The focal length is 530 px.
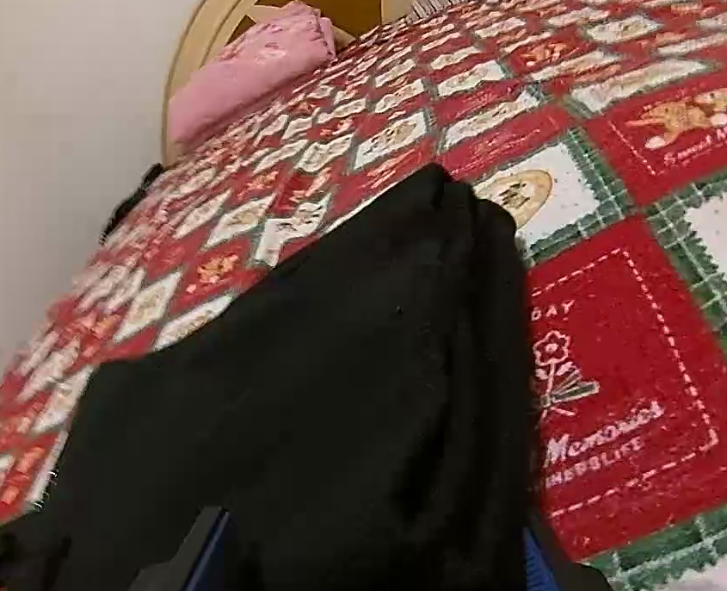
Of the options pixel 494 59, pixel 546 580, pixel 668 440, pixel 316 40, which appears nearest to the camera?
pixel 546 580

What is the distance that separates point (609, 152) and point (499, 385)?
0.122 metres

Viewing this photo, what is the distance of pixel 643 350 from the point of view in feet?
0.399

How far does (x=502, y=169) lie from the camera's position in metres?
0.245

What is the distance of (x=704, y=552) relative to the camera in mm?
80

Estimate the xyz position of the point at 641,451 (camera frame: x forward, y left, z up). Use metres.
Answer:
(0.105, -0.063, -0.033)

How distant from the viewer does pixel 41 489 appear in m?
0.333

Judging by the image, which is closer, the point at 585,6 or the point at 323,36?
the point at 585,6

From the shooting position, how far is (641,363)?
0.392 ft

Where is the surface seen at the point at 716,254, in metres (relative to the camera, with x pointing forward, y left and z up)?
(0.124, -0.097, 0.015)

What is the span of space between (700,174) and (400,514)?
144 millimetres

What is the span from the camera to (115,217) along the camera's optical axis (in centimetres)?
183.0

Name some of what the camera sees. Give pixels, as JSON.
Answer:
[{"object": "pants", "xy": [343, 404]}]

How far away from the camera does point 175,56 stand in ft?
5.950

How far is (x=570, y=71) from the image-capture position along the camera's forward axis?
0.423 meters

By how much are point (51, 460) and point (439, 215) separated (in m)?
0.376

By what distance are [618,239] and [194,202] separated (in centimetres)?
71.4

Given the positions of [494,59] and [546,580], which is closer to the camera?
[546,580]
